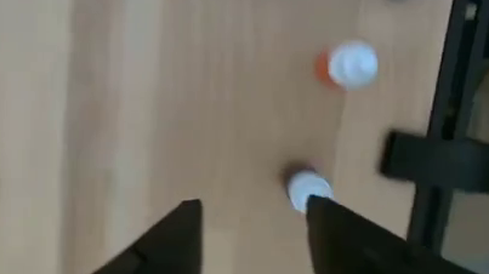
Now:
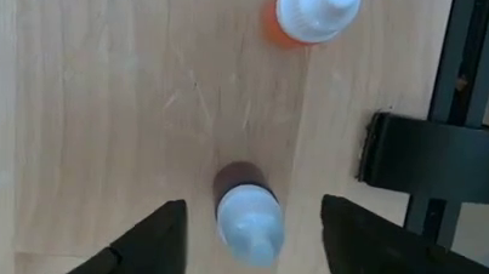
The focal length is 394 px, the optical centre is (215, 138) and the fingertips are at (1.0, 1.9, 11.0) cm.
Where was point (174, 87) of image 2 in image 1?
[257, 111]
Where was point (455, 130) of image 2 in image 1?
[445, 143]
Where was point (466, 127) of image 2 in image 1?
[453, 141]
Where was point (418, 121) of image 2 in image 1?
[418, 138]
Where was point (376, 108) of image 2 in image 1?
[391, 127]
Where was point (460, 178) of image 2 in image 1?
[450, 173]
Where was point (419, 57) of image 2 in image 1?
[419, 93]
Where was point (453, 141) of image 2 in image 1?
[443, 150]
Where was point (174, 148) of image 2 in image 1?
[256, 148]
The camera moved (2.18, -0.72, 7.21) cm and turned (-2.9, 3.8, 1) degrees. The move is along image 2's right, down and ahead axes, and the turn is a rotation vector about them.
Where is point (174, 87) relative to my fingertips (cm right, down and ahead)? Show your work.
Match in image 1: (257, 111)
Lens distortion: small
Corrected for the turn = (257, 111) rotated by (2.9, -3.8, -1) degrees = (230, 91)
Parallax in x = 230 - 174 = 56 px
Pixels from centre = 230 - 215 = 15 px
Depth = (focal length * move right - pixels from centre * move ahead) / parallax = (394 * 2.18 - 15 * 7.21) / 56 = (858.92 - 108.15) / 56 = 750.77 / 56 = 13.4 cm
Right of the camera = (x - centre x) * depth / focal length = (174 - 215) * 13.4 / 394 = -1.4 cm
Down from the camera = (y - centre y) * depth / focal length = (87 - 138) * 13.4 / 394 = -1.7 cm
Offset = (right, down, depth) - fingertips = (-1.4, -1.7, 13.4) - (1.0, 1.9, 11.0) = (-2.4, -3.6, 2.4) cm
Between the fingers? no
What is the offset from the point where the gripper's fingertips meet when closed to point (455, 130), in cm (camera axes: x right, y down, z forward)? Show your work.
Match in image 1: (445, 143)
Lens distortion: small
Corrected for the turn = (445, 143) rotated by (2.9, -3.8, -1) degrees = (411, 120)
Parallax in x = 411 - 455 = -44 px
Pixels from centre = 411 - 215 = 196 px
Depth = (focal length * move right - pixels from centre * move ahead) / parallax = (394 * 2.18 - 196 * 7.21) / (-44) = (858.92 - 1413.16) / (-44) = -554.24 / (-44) = 12.6 cm
Right of the camera = (x - centre x) * depth / focal length = (455 - 215) * 12.6 / 394 = 7.7 cm
Down from the camera = (y - centre y) * depth / focal length = (130 - 138) * 12.6 / 394 = -0.3 cm
Offset = (right, down, depth) - fingertips = (7.7, -0.3, 12.6) - (1.0, 1.9, 11.0) = (6.7, -2.2, 1.6) cm
Between the fingers? no
